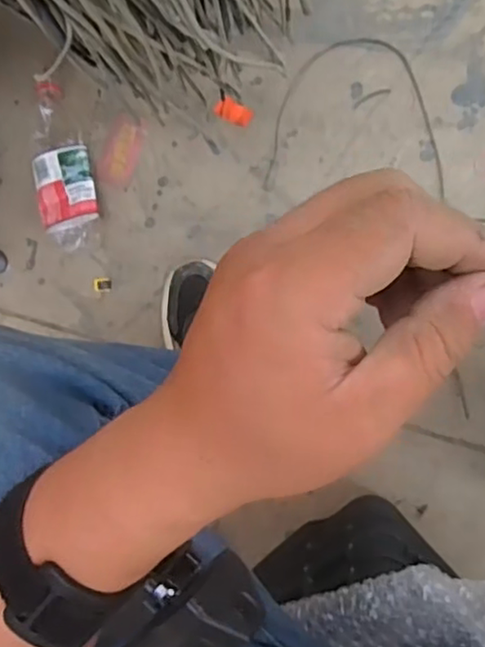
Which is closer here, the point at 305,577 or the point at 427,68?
the point at 305,577

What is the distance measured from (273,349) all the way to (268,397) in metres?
0.014

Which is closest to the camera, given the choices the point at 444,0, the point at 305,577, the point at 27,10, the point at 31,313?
the point at 27,10

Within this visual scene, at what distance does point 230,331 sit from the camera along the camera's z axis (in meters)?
0.174

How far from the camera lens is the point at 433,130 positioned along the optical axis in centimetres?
73.8

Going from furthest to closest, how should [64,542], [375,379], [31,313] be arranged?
1. [31,313]
2. [64,542]
3. [375,379]

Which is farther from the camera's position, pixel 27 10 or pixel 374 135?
pixel 374 135

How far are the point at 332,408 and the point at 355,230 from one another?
49mm

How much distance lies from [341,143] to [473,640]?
21.75 inches

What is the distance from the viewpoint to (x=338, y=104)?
0.758m

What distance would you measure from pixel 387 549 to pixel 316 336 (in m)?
0.493

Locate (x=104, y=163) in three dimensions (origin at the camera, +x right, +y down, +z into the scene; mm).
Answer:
(-176, -204, 815)

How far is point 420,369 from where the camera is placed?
0.175m

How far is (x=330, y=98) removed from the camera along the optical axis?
0.759 m

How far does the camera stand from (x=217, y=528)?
2.599ft

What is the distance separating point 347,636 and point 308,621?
0.034 metres

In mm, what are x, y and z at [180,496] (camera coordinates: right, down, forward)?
(-19, 55, 196)

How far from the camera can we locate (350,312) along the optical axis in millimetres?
166

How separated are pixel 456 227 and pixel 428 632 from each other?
408 millimetres

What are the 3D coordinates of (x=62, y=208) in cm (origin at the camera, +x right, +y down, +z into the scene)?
(-22.1, -14.1, 78.6)

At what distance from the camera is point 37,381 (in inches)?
13.36

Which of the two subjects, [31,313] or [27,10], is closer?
[27,10]

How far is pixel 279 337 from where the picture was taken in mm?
166
